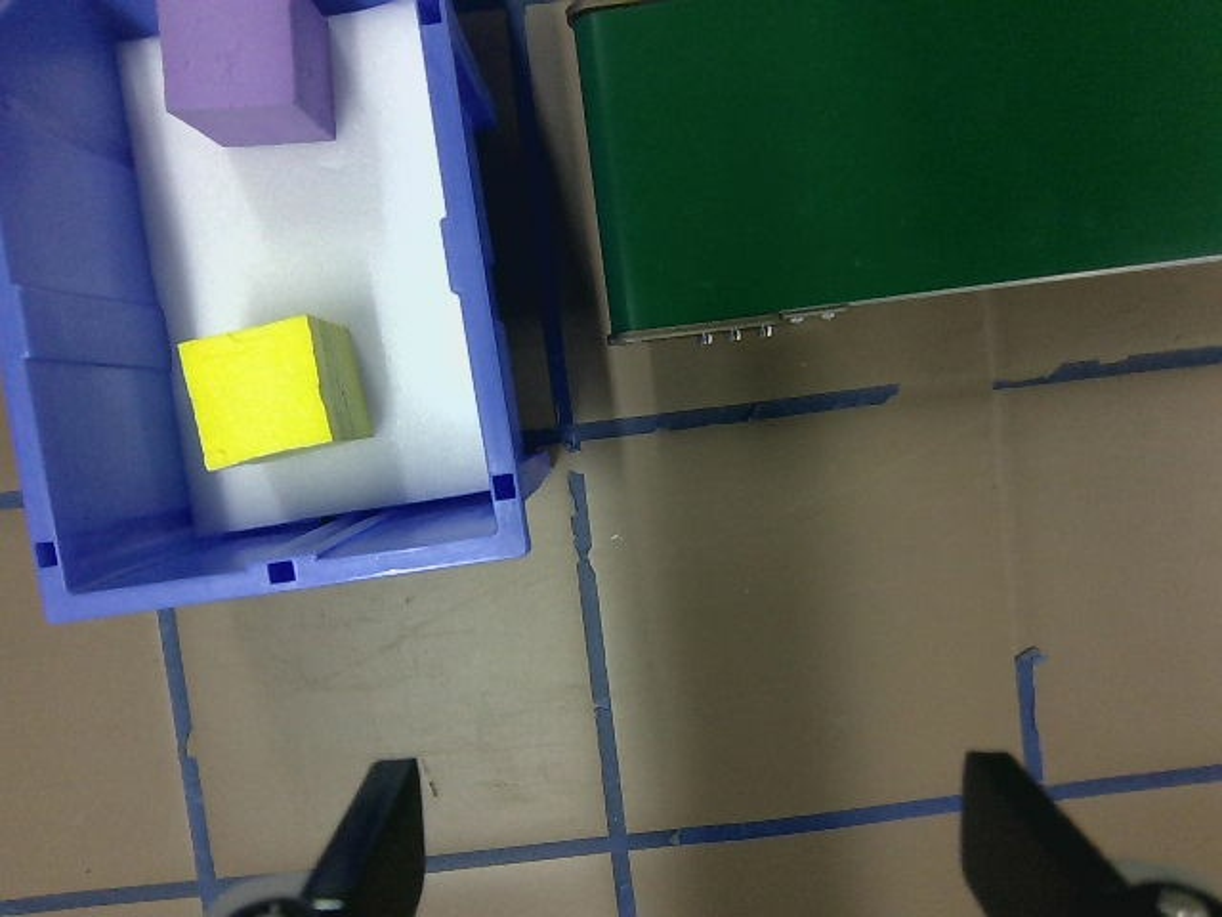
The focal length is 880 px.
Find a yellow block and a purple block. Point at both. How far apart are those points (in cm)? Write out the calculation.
Yellow block: at (266, 390), depth: about 40.0 cm
Purple block: at (237, 67), depth: about 39.8 cm
Gap in the image plane: about 14.6 cm
Depth gap = 40.0 - 39.8 = 0.2 cm
Distance = sqrt(gap in the image plane^2 + depth gap^2) = sqrt(14.6^2 + 0.2^2) = 14.6 cm
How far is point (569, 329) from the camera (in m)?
0.489
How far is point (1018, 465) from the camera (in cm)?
48.8
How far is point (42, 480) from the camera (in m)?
0.364
